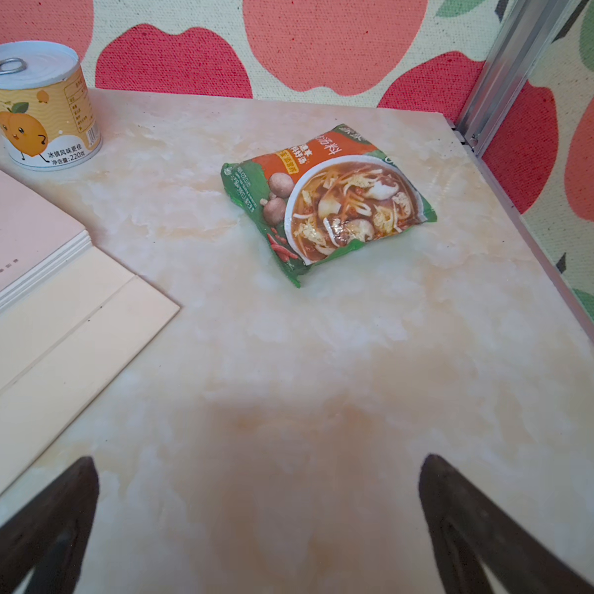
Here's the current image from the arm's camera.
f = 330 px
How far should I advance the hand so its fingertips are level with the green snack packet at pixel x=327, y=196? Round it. approx. 6 in
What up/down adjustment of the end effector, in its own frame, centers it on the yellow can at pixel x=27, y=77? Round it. 4 in up
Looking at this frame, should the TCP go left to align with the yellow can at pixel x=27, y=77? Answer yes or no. yes
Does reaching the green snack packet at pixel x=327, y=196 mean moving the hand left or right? right
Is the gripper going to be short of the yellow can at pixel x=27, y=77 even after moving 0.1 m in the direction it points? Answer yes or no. yes
